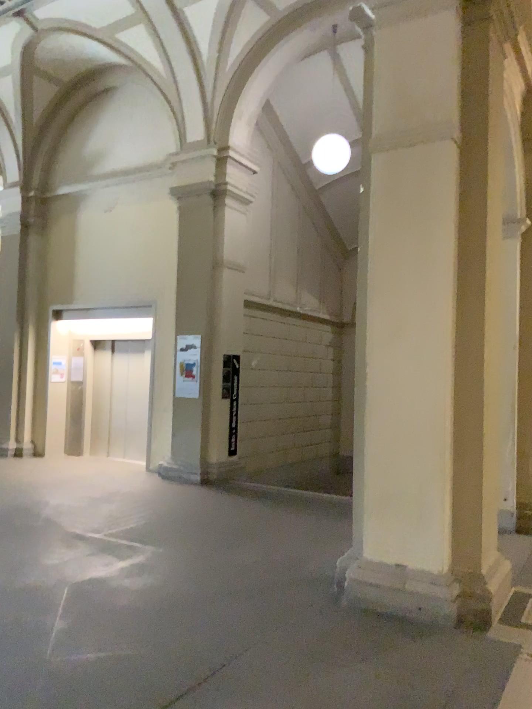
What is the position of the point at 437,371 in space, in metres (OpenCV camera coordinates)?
(1.11, 0.12, 3.85)

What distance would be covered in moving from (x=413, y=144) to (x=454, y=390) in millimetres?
1688

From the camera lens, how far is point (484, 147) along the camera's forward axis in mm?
4172

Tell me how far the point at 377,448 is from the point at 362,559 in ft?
2.51

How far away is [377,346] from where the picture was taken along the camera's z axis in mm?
4094

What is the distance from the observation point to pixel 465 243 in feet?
12.9

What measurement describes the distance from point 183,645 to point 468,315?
2.68m

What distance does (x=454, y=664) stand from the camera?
314cm

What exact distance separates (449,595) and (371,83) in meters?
3.60

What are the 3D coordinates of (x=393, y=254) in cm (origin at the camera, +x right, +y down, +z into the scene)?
(87, -67, 405)

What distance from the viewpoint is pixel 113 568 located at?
448 centimetres

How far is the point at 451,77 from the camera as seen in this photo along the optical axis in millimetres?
3955

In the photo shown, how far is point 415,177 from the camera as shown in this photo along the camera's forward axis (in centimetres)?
399

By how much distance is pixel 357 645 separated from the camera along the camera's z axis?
3342 mm

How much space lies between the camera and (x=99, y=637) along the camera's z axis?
3.32 metres

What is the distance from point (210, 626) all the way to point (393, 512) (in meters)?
1.38

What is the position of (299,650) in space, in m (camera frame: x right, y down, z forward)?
(0.18, 1.64, 3.25)
